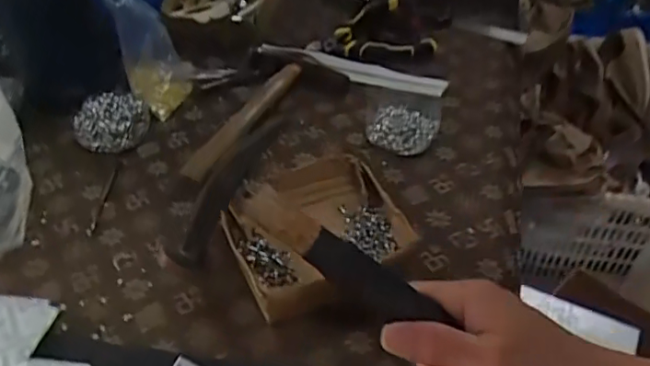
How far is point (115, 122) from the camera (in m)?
0.586
